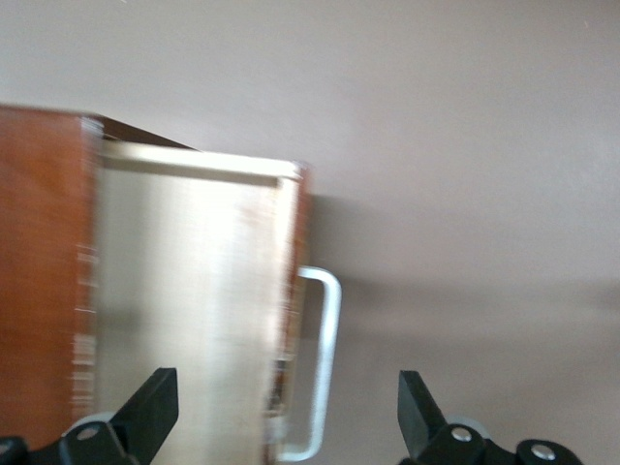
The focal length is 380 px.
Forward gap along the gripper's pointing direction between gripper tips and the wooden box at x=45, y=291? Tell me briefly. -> Approximately 3.0 inches.
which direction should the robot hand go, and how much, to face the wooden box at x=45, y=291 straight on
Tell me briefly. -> Translate 6.4 inches left and 0.8 inches up.
